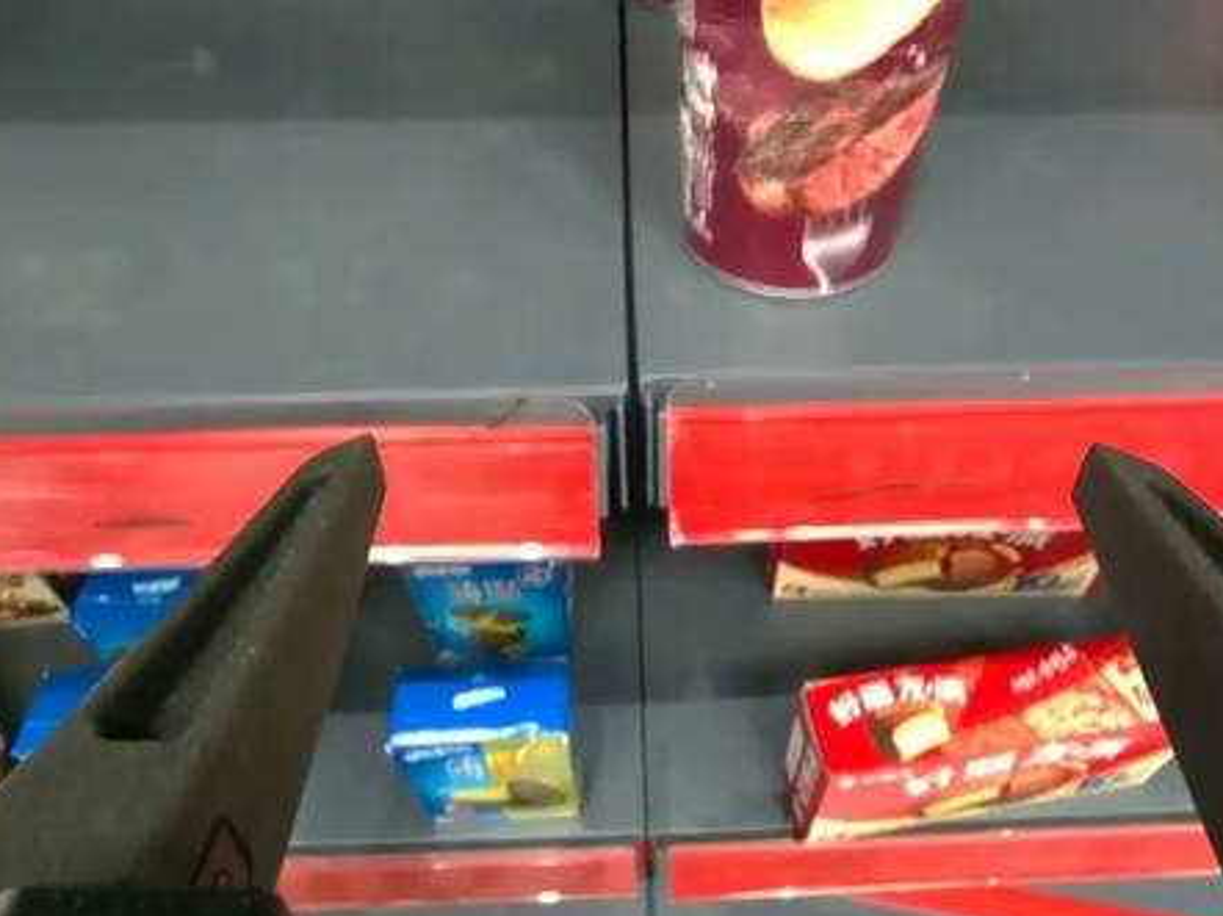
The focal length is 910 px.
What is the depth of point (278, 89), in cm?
33.0
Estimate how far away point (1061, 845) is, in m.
0.56
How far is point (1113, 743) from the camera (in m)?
0.51
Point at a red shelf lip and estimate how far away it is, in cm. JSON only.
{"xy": [795, 469], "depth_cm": 24.9}
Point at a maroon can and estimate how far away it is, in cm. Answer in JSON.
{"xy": [814, 73], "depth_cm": 21.4}
